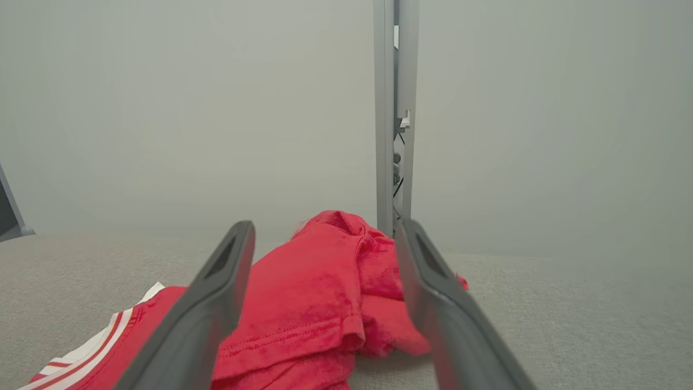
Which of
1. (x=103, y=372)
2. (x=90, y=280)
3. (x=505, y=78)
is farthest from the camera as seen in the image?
(x=505, y=78)

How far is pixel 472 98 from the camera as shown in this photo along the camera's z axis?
0.642 m

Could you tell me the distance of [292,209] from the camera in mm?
764

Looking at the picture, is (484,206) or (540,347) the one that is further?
(484,206)

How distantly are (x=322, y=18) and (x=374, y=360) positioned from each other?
1.835 ft

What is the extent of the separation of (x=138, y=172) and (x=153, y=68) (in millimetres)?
244

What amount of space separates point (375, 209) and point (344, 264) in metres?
0.486

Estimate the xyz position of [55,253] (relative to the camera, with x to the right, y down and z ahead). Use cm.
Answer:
(-42.0, 8.6, 47.3)

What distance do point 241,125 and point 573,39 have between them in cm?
61.4

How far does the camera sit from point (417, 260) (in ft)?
0.301

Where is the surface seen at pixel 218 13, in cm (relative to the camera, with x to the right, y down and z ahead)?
(-24.2, -34.3, 62.3)

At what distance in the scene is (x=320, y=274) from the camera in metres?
0.255

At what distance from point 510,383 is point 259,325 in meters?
0.190

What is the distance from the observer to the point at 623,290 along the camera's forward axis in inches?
14.98

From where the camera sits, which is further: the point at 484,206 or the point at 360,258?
the point at 484,206

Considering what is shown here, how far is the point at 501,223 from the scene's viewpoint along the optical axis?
2.380ft

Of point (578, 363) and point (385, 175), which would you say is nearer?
point (578, 363)

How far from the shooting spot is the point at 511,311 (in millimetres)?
343

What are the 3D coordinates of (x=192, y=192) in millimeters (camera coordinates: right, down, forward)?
(-351, -4, 773)

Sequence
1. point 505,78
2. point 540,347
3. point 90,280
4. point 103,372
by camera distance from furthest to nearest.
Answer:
point 505,78, point 90,280, point 540,347, point 103,372

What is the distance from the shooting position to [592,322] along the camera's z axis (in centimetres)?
32.9

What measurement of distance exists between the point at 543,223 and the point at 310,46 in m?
0.560

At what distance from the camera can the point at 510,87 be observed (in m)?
0.624
